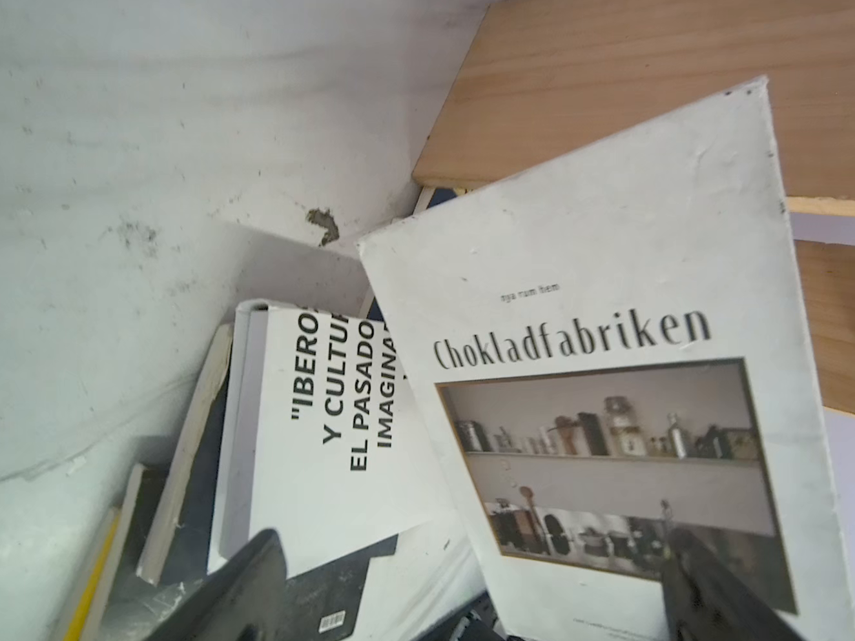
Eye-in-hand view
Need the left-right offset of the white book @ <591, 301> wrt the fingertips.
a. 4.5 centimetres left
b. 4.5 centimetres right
b

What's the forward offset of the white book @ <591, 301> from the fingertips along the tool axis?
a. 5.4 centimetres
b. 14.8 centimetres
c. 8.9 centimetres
c

